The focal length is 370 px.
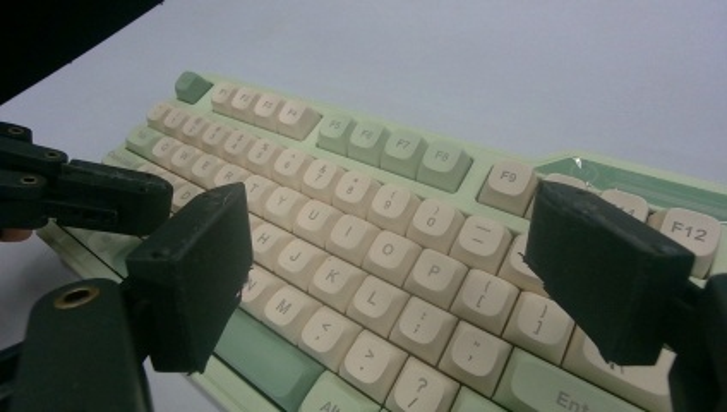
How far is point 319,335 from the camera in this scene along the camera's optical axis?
0.425 ft

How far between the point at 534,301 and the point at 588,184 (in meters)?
0.054

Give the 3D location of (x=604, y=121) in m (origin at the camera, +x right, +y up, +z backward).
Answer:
(0.129, 0.045, -0.199)

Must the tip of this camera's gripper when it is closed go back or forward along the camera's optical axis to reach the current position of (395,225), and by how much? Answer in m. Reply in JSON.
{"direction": "forward", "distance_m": 0.037}

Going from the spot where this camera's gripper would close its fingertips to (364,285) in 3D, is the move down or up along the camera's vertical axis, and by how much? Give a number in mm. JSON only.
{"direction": "down", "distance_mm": 23}

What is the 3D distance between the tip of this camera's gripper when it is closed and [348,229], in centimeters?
4.2

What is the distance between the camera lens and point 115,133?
0.962ft

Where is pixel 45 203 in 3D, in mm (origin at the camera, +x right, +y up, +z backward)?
(-121, 1, -141)

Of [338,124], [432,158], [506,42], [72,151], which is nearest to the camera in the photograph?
[432,158]

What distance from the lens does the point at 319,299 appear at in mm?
142

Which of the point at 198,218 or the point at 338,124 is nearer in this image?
the point at 198,218

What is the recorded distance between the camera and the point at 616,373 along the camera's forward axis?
10.4 cm

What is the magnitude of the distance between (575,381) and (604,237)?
0.060 m

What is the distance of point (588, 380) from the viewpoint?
0.353 ft

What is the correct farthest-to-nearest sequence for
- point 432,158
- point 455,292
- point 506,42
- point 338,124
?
point 506,42 → point 338,124 → point 432,158 → point 455,292

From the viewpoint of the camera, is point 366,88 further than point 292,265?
Yes

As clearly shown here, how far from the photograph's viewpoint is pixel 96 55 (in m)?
0.389

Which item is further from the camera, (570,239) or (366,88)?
(366,88)

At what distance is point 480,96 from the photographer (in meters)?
0.230

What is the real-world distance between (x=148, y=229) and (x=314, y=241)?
74 millimetres

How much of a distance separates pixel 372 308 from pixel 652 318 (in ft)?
0.273

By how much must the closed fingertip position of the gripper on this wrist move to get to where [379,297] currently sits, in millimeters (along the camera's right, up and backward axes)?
(-3, -26, -21)

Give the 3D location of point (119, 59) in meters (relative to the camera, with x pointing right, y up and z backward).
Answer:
(-0.247, 0.148, -0.374)

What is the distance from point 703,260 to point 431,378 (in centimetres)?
9.0

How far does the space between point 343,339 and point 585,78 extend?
0.207 m

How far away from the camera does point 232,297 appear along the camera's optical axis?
0.084m

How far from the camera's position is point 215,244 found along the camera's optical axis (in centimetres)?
7.7
